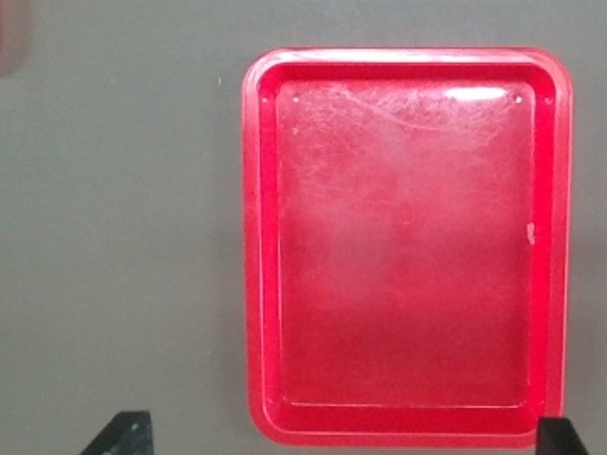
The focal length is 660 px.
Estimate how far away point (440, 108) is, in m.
0.55
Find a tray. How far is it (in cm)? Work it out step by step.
Location: (407, 172)
Endpoints: (407, 49), (407, 445)
Span in pixels = 445 - 49 = 396 px
Real span: about 33.0 cm
Distance = focal length * real span / span in pixels = 660 * 33.0 / 396 = 55.0 cm
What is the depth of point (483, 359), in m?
0.57
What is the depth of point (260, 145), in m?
0.53
